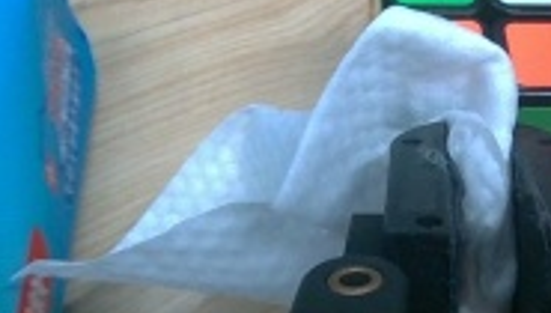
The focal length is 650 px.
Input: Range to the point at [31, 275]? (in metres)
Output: 0.118 m
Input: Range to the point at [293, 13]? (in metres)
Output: 0.192 m
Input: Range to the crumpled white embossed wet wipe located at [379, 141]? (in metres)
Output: 0.087 m
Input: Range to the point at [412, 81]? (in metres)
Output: 0.087 m
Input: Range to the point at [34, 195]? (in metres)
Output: 0.124 m
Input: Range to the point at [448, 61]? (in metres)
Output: 0.085 m
